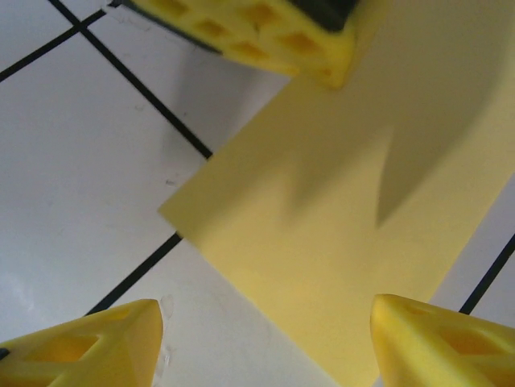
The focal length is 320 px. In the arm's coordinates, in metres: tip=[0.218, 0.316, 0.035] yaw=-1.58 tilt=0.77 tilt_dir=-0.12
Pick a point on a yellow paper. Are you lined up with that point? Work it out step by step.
Yellow paper: pixel (351, 193)
Spot straight below the gripper: (256, 310)
Gap right in the picture ≈ 0.040 m
Gap up in the picture ≈ 0.045 m
Picture right, in the arm's axes = (cos(yaw), sin(yaw)) = (cos(-1.58), sin(-1.58)) = (-0.009, -1.000)
Picture up, in the arm's axes = (-sin(yaw), cos(yaw)) = (1.000, -0.009)
Move = gap right * picture right + gap up * picture up = 0.040 * (-0.009, -1.000) + 0.045 * (1.000, -0.009) = (0.045, -0.040) m
Target = tip + move = (0.218, 0.316) + (0.045, -0.040) = (0.263, 0.276) m
Distance to move = sqrt(0.045^2 + (-0.040)^2) = 0.060 m
Lined up (within 0.02 m)? 0.060 >= 0.02, so no
